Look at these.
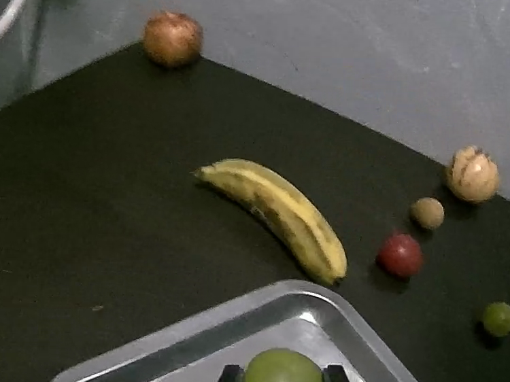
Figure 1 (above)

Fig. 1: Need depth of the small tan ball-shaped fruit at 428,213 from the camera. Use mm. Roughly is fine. 404 mm
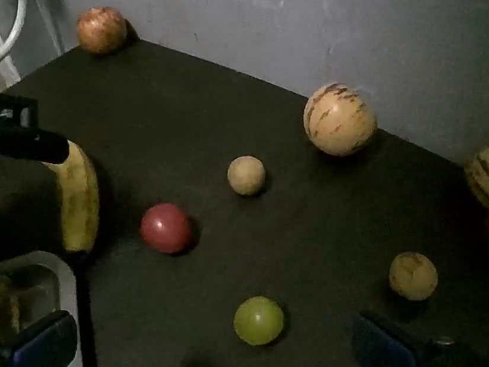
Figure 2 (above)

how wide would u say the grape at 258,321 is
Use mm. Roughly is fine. 28 mm
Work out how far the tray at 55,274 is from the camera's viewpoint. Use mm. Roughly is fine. 280 mm
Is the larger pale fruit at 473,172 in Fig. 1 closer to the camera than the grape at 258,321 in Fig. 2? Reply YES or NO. NO
